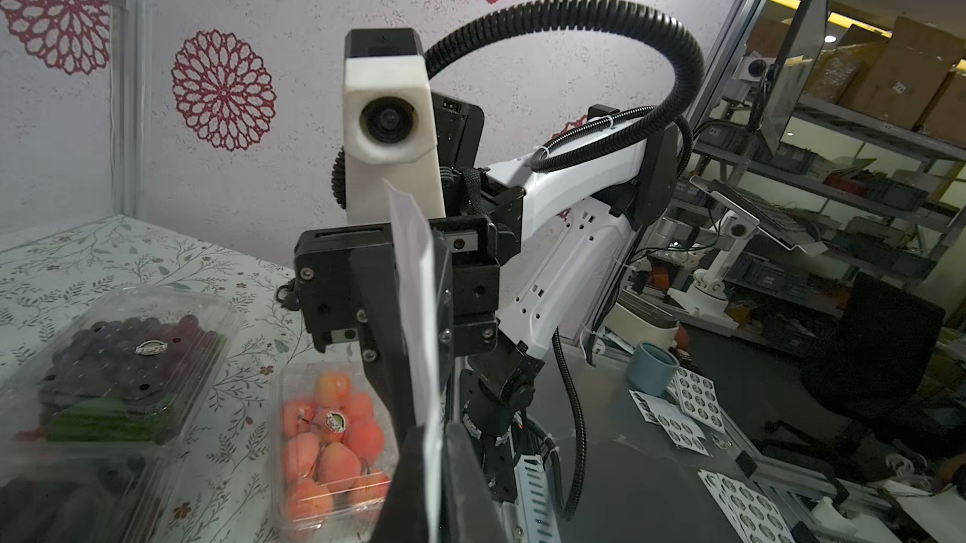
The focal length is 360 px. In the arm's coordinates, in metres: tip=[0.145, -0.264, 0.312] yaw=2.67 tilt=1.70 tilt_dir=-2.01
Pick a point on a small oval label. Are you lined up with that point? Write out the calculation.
Small oval label: pixel (150, 347)
Where the gripper would land, going straight down: below the picture
Offset right in the picture ≈ -0.254 m
Offset up in the picture ≈ 0.249 m
Picture right, in the arm's axes = (cos(yaw), sin(yaw)) = (cos(2.67), sin(2.67)) = (-0.891, 0.454)
Picture up, in the arm's axes = (-sin(yaw), cos(yaw)) = (-0.454, -0.891)
Move = offset right * picture right + offset up * picture up = -0.254 * (-0.891, 0.454) + 0.249 * (-0.454, -0.891) = (0.113, -0.337) m
Target = tip + move = (0.145, -0.264) + (0.113, -0.337) = (0.258, -0.601) m
Length of the move = sqrt(0.113^2 + (-0.337)^2) = 0.355 m
Lined up (within 0.02 m)? 0.355 >= 0.02, so no
